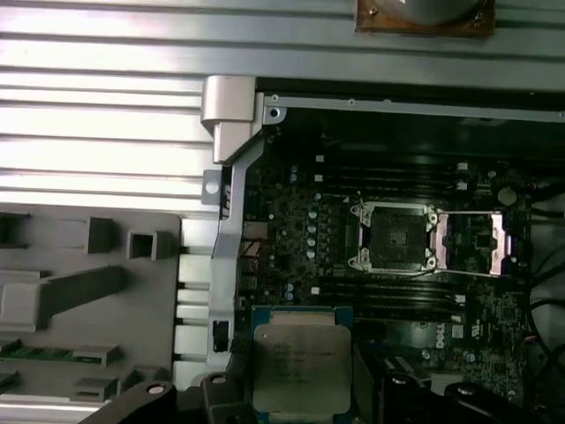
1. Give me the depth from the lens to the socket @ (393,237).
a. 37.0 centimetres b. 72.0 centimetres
a
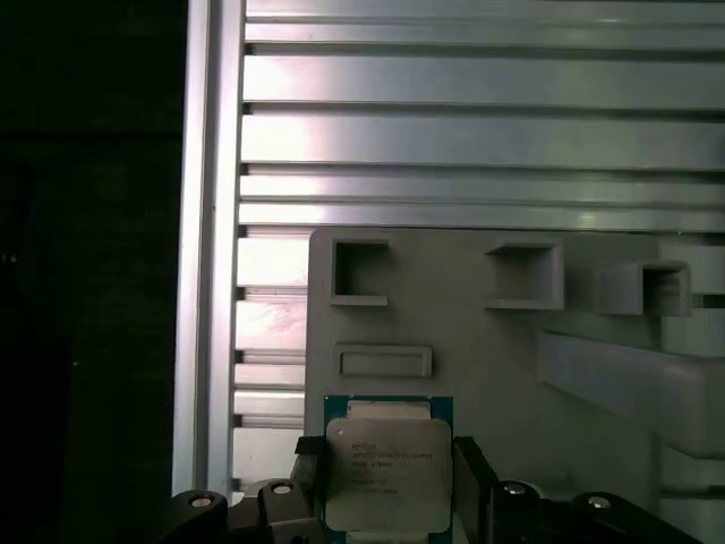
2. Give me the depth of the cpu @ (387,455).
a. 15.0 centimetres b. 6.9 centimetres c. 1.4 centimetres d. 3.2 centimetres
a
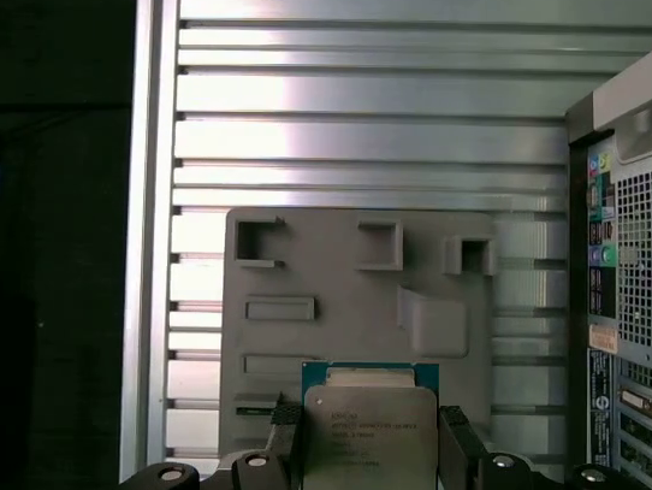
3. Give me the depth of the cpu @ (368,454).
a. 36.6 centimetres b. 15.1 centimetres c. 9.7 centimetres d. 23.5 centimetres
b
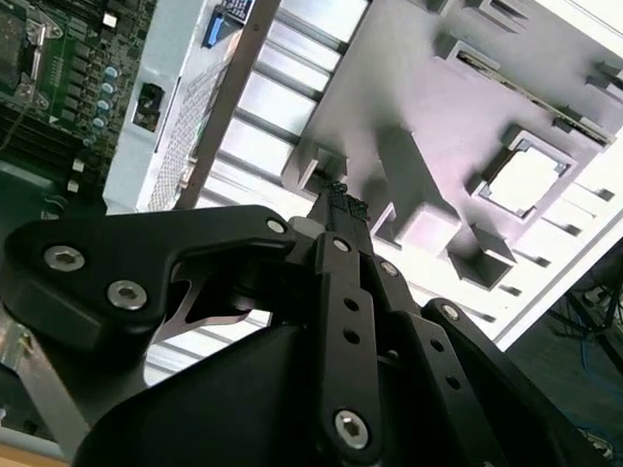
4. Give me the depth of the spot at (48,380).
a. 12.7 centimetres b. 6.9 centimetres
b
